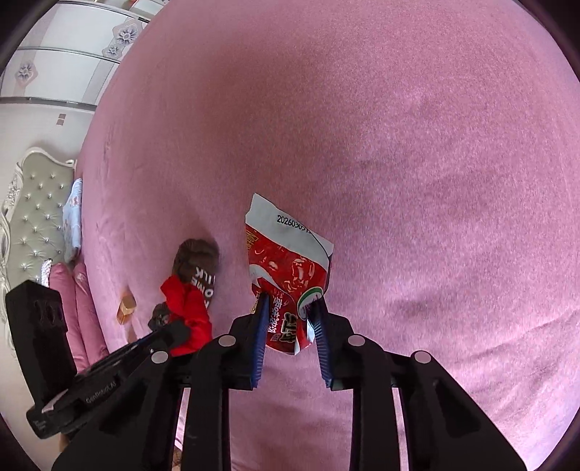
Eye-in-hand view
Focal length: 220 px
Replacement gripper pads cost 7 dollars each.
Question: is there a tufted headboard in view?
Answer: Yes, a tufted headboard is visible at the left edge.

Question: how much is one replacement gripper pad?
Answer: One replacement gripper pad costs 7 dollars.

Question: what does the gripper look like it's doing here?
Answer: It looks like it's picking up or placing an item on a bed.

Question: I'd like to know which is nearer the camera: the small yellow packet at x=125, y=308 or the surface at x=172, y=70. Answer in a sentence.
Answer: Out of the small yellow packet at x=125, y=308 and the surface at x=172, y=70, closest to the camera is the surface at x=172, y=70.

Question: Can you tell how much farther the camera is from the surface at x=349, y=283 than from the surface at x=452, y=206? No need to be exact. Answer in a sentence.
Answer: How much farther the surface at x=349, y=283 is than the surface at x=452, y=206 from the camera: 0.04 m.

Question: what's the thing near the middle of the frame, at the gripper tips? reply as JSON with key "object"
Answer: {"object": "red packet with a silvery top edge"}

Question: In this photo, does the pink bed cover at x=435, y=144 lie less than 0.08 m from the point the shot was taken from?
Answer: No

